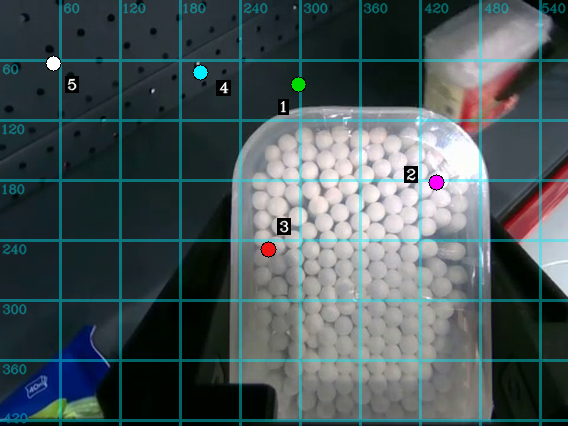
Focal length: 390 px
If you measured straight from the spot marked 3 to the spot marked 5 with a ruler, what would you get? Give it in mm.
About 270 mm.
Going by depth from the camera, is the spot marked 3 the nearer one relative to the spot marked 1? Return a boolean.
true
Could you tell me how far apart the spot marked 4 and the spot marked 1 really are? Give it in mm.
Around 97 mm, point to point.
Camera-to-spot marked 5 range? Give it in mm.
Maybe 292 mm.
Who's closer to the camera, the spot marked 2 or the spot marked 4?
The spot marked 2 is closer.
